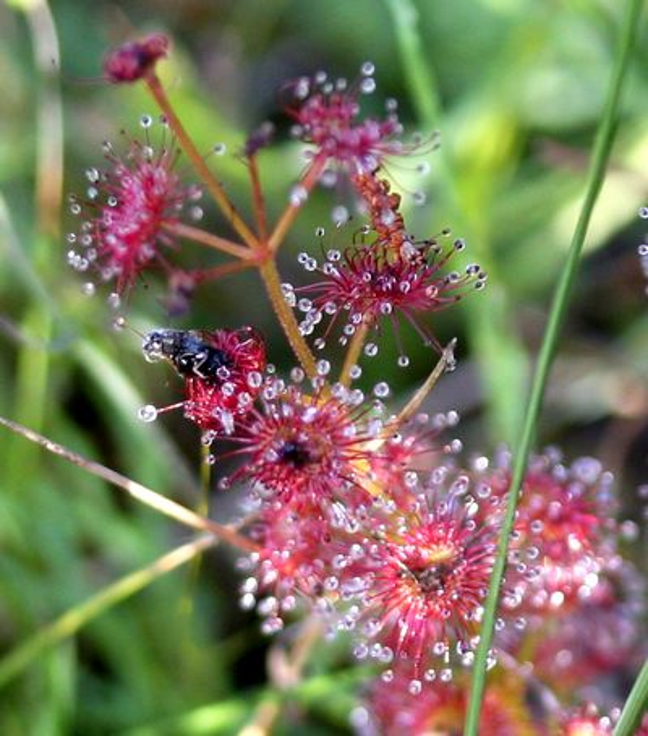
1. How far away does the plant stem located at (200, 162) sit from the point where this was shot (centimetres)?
Approx. 10.2 centimetres
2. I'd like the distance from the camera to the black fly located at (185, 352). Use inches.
Approx. 4.0 inches
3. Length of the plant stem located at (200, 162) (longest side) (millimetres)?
Approx. 11 millimetres
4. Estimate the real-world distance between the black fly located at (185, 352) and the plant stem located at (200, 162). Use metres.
Approx. 0.010 metres
